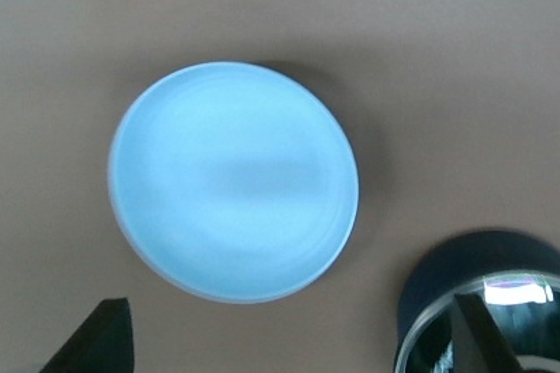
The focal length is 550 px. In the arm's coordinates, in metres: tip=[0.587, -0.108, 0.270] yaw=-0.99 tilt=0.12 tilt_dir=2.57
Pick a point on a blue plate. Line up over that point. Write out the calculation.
Blue plate: pixel (235, 182)
Where the gripper would land: (350, 125)
Offset right in the picture ≈ -0.095 m
Offset up in the picture ≈ -0.048 m
Picture right, in the arm's axes = (cos(yaw), sin(yaw)) = (cos(-0.99), sin(-0.99)) = (0.549, -0.836)
Picture up, in the arm's axes = (-sin(yaw), cos(yaw)) = (0.836, 0.549)
Move = offset right × picture right + offset up × picture up = -0.095 × (0.549, -0.836) + (-0.048) × (0.836, 0.549) = (-0.092, 0.053) m
Goal = tip + move = (0.587, -0.108) + (-0.092, 0.053) = (0.495, -0.055) m
Length of the move = √((-0.092)² + 0.053²) = 0.106 m
Lined up already (within 0.02 m)? 0.106 ≥ 0.02, so no
